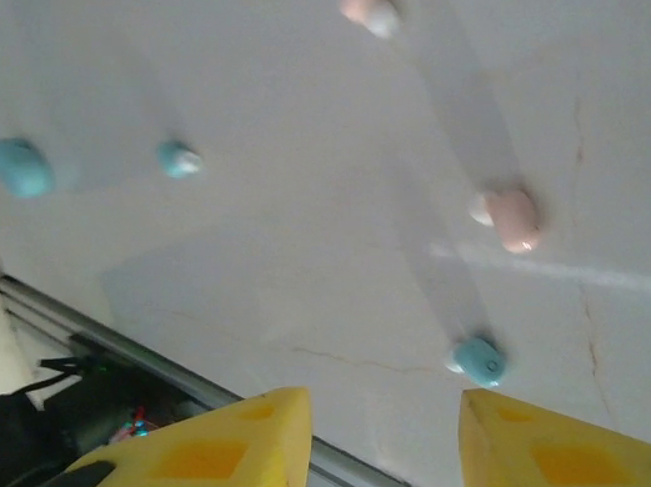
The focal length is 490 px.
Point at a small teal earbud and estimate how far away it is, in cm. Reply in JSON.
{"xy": [179, 159], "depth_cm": 27.3}
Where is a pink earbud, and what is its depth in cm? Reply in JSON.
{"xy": [517, 219], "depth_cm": 17.5}
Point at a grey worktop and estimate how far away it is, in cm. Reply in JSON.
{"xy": [231, 262], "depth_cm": 29.5}
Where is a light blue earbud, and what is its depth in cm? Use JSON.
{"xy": [19, 169], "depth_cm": 39.1}
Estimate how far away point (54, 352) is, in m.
0.585
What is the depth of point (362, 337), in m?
0.251
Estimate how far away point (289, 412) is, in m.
0.078
